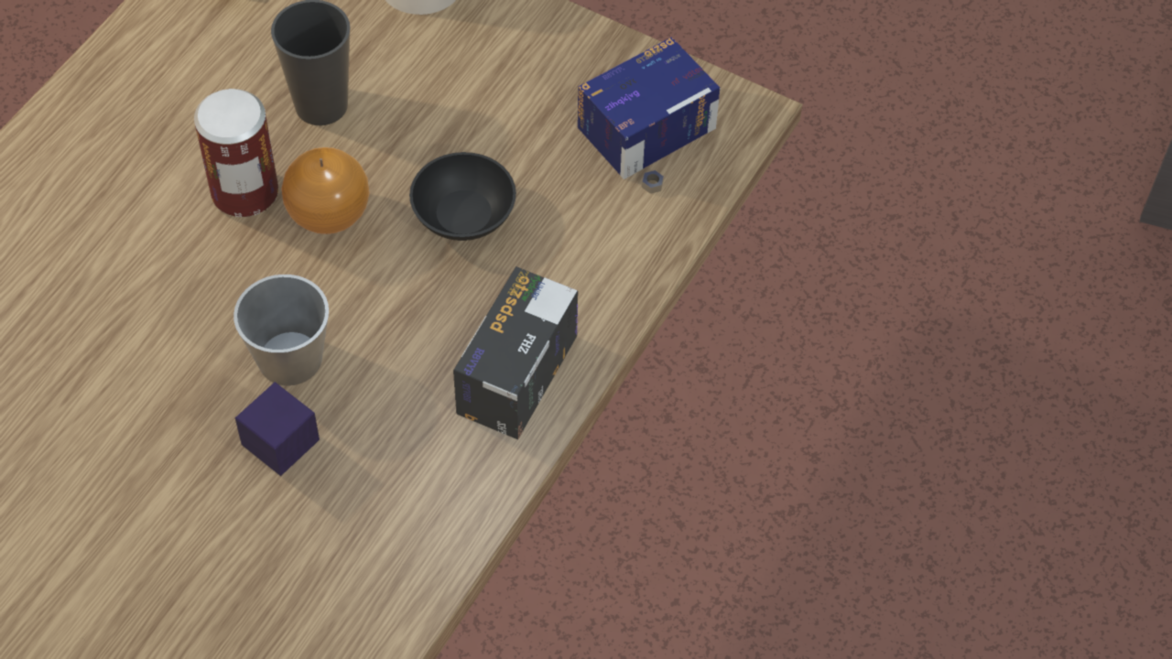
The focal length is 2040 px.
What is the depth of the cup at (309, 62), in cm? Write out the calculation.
Physical span ~ 6.5 cm
Edges: (280, 62), (348, 62)
Apparent span = 348 - 280 = 68 px
Depth = focal length * physical span / apparent span = 2040 * 6.5 / 68 = 195.0 cm
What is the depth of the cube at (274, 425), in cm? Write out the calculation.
Physical span ~ 6.6 cm
Edges: (252, 403), (303, 454)
Apparent span = sqrt((303 - 252)**2 + (454 - 403)**2) = 72 px
Depth = focal length * physical span / apparent span = 2040 * 6.6 / 72 = 187.0 cm
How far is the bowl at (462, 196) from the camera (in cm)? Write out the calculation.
Physical span ~ 10.3 cm
Edges: (409, 196), (515, 196)
Apparent span = 515 - 409 = 106 px
Depth = focal length * physical span / apparent span = 2040 * 10.3 / 106 = 198.2 cm
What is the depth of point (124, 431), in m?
1.851
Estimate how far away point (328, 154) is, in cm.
193.7
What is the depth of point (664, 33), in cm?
335.9
